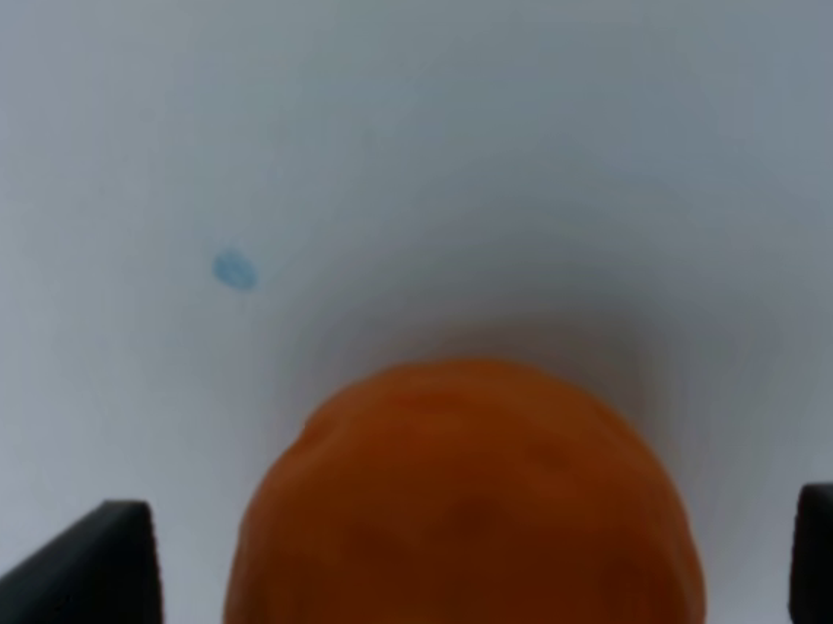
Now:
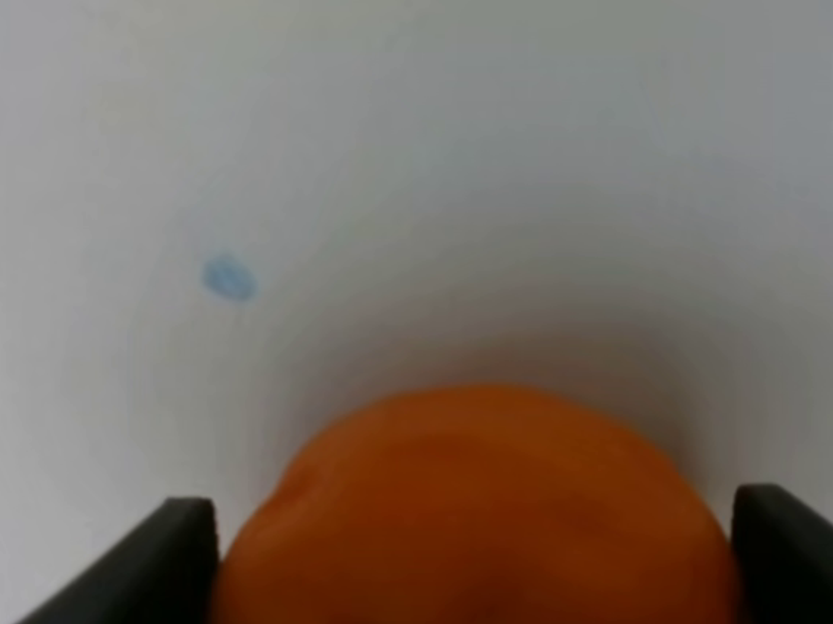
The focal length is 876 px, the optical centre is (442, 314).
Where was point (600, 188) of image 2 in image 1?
[548, 199]
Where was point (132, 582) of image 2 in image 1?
on the gripper
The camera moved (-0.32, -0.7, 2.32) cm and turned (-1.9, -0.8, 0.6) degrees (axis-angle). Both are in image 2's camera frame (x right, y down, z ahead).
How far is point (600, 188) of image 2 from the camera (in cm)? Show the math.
Match in image 1: (548, 199)
Lens distortion: small
Without the rotation = (548, 199) rotated by (1.9, 0.8, -0.6) degrees = (560, 168)
Disparity in x = 560 − 600 = -40 px
Pixels from centre = 560 − 442 = 118 px
Depth = (focal length × move right − pixels from centre × move ahead) ÷ disparity = (876 × (-0.32) − 118 × 2.32) ÷ (-40) = (-280.32 − 273.76) ÷ (-40) = -554.08 ÷ (-40) = 13.9 cm
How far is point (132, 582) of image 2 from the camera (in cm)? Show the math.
Match in image 1: it moves with the camera, so can't triangulate
Estimated depth ≈ 9.5 cm
